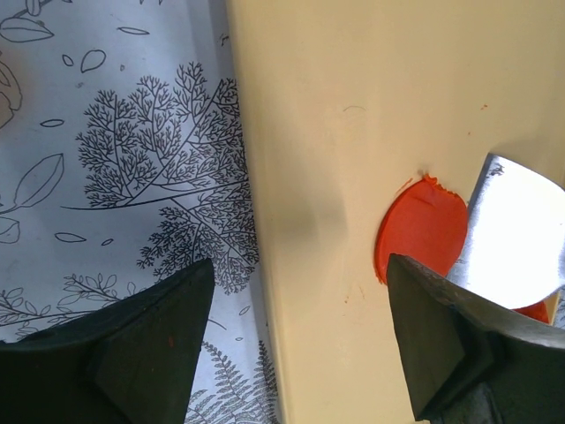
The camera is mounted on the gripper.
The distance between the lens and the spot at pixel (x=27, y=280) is 0.129 m.
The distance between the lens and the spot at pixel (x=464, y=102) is 0.180 m.
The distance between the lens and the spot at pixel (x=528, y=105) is 0.200 m.
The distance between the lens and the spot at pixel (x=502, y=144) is 0.201 m.
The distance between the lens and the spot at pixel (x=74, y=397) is 0.063 m.
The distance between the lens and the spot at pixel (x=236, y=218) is 0.152 m.
